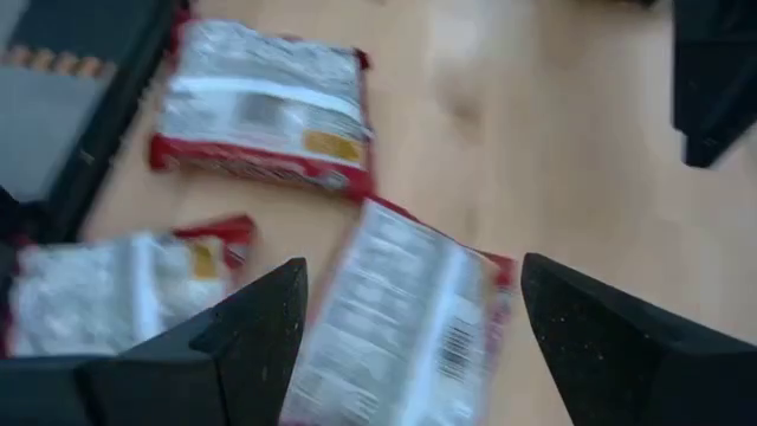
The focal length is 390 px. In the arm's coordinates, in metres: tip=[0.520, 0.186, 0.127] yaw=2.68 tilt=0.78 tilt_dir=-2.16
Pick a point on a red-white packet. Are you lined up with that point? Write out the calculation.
Red-white packet: at (402, 326)
Spot straight below the gripper: (380, 323)
Offset right in the image ≈ 0.011 m
Offset up in the image ≈ -0.001 m
Image right, in the arm's axes = (cos(yaw), sin(yaw)) = (cos(2.68), sin(2.68)) = (-0.895, 0.445)
Image up, in the arm's axes = (-sin(yaw), cos(yaw)) = (-0.445, -0.895)
Move = offset right * image right + offset up * image up = 0.011 * (-0.895, 0.445) + (-0.001) * (-0.445, -0.895) = (-0.009, 0.006) m
Goal = tip + move = (0.520, 0.186) + (-0.009, 0.006) = (0.511, 0.192) m
Distance to move = sqrt((-0.009)^2 + 0.006^2) = 0.011 m
Lined up (within 0.02 m)? 0.011 < 0.02, so yes
